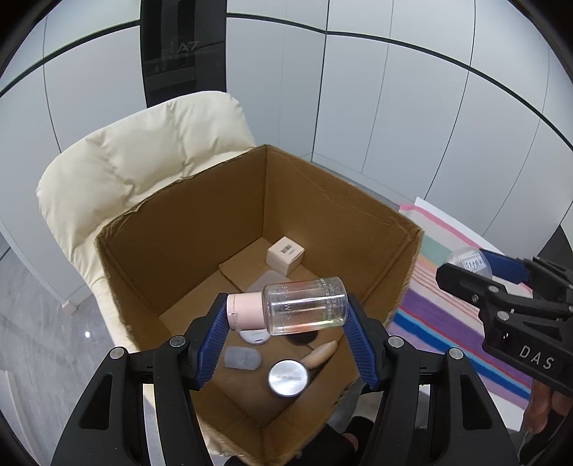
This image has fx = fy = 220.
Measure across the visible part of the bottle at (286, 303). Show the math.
True size ~ 2.7 cm
Edges: (284, 282), (290, 333)
Size in the image = sqrt((290 - 284)**2 + (333 - 282)**2) = 51 px
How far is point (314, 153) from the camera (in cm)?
158.7
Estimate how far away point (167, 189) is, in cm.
23.7
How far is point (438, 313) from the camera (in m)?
0.33
